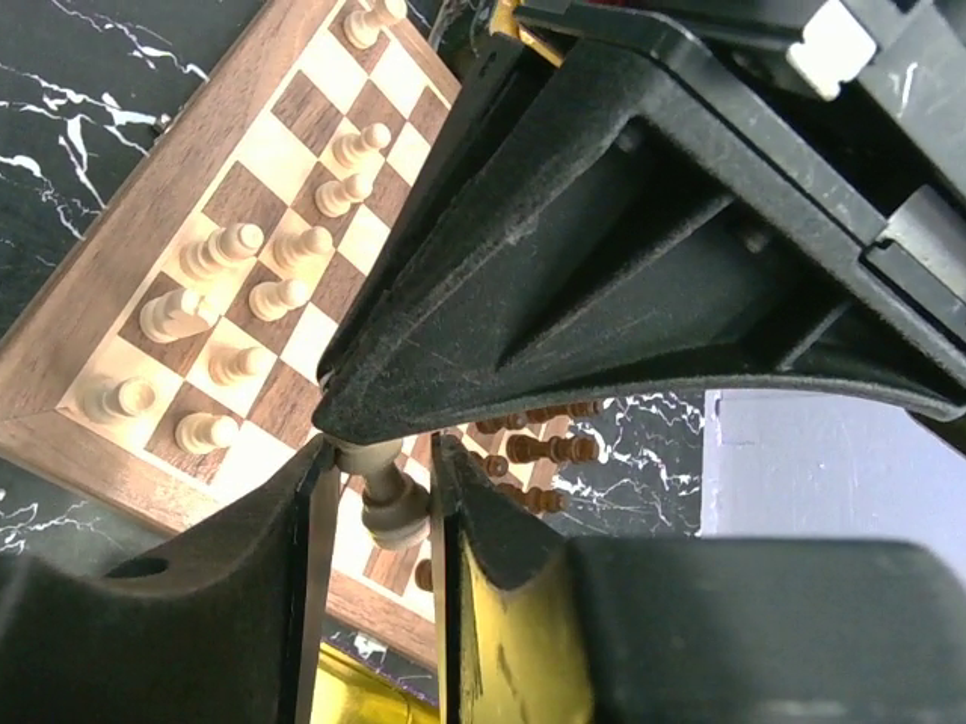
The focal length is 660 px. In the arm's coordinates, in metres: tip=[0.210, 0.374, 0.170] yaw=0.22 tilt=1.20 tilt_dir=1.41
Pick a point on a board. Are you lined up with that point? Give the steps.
Board: at (237, 165)
Spot straight below the gripper: (155, 462)
Gap right in the picture ≈ 0.026 m
Gap up in the picture ≈ 0.123 m
Picture right, in the arm's axes = (cos(yaw), sin(yaw)) = (cos(0.22), sin(0.22)) = (0.976, 0.218)
Picture up, in the arm's axes = (-sin(yaw), cos(yaw)) = (-0.218, 0.976)
Move = gap right × picture right + gap up × picture up = 0.026 × (0.976, 0.218) + 0.123 × (-0.218, 0.976) = (-0.001, 0.126) m
New position = tip + move = (0.210, 0.374) + (-0.001, 0.126) = (0.209, 0.500) m
Distance to move = √((-0.001)² + 0.126²) = 0.126 m
Lined up (within 0.02 m)? 0.126 ≥ 0.02, so no
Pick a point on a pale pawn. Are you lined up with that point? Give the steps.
Pale pawn: at (278, 297)
Spot straight below the gripper: (155, 462)
Gap right in the picture ≈ 0.037 m
Gap up in the picture ≈ 0.064 m
Picture right, in the arm's axes = (cos(yaw), sin(yaw)) = (cos(0.22), sin(0.22)) = (0.976, 0.218)
Picture up, in the arm's axes = (-sin(yaw), cos(yaw)) = (-0.218, 0.976)
Move = gap right × picture right + gap up × picture up = 0.037 × (0.976, 0.218) + 0.064 × (-0.218, 0.976) = (0.022, 0.071) m
New position = tip + move = (0.210, 0.374) + (0.022, 0.071) = (0.232, 0.445) m
Distance to move = √(0.022² + 0.071²) = 0.074 m
Lined up (within 0.02 m)? 0.074 ≥ 0.02, so no
